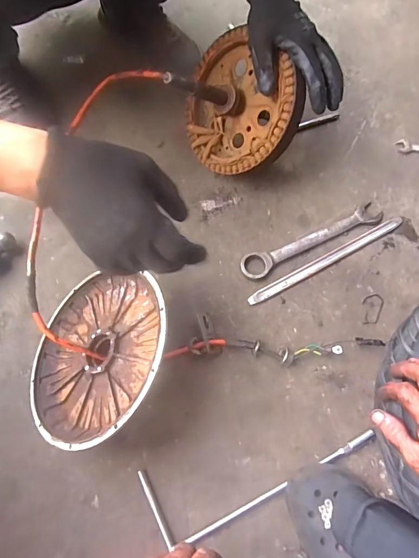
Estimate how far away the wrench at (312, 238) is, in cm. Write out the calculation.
Edge pixels: (242, 272), (382, 212)
Real span across the line of sight ≈ 24.1 cm
Span in the image = √((382 − 242)² + (272 − 212)²) = 152 px
Focal length ≈ 390 px
Distance from the camera = focal length × real span / span in the image = 390 × 24.1 / 152 = 61.8 cm
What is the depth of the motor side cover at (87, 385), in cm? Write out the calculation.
Edge pixels: (146, 271), (57, 448)
Real span across the line of sight ≈ 24.5 cm
Span in the image = √((146 − 57)² + (448 − 271)²) = 198 px
Distance from the camera = focal length × real span / span in the image = 390 × 24.5 / 198 = 48.3 cm
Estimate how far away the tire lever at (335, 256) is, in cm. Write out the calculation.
Edge pixels: (248, 303), (403, 219)
Real span across the line of sight ≈ 27.6 cm
Span in the image = √((403 − 248)² + (303 − 219)²) = 176 px
Distance from the camera = focal length × real span / span in the image = 390 × 27.6 / 176 = 61.2 cm
